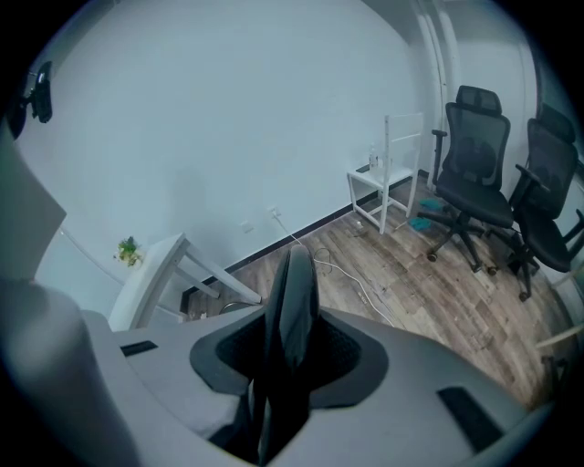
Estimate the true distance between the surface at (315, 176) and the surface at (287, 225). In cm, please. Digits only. 48.5
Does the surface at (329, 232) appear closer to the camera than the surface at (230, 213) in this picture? Nope.
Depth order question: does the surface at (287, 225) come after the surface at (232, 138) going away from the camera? Yep.
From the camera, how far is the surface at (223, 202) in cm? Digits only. 93.1
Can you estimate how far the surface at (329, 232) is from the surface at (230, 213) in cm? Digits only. 88.2
